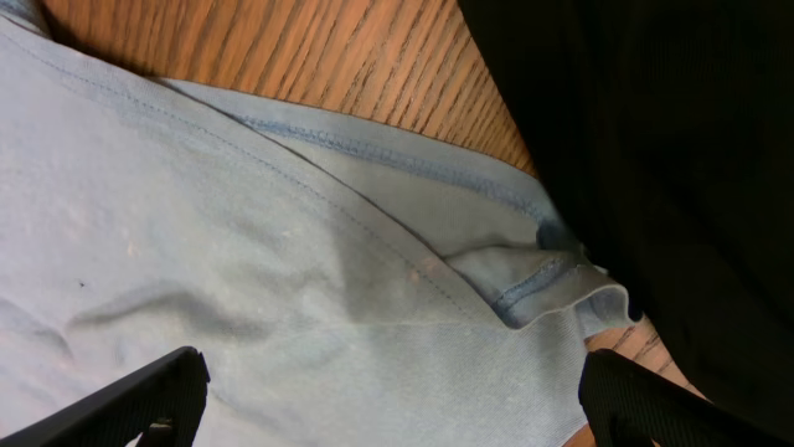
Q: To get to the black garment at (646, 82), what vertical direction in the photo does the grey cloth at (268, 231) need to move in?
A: Up
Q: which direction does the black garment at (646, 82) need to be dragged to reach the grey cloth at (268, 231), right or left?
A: Left
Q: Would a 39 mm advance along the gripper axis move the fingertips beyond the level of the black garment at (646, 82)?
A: Nope
